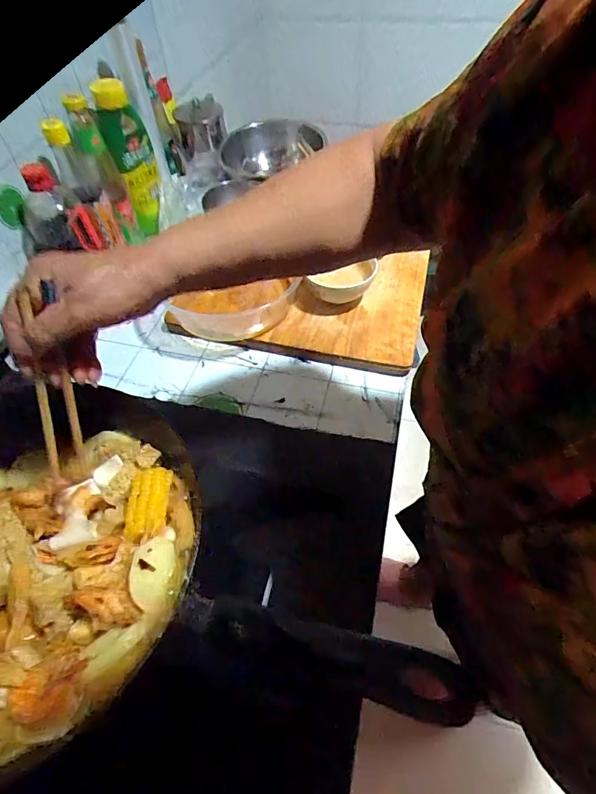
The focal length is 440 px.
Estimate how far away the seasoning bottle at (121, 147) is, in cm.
76.8
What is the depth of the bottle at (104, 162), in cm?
72.4
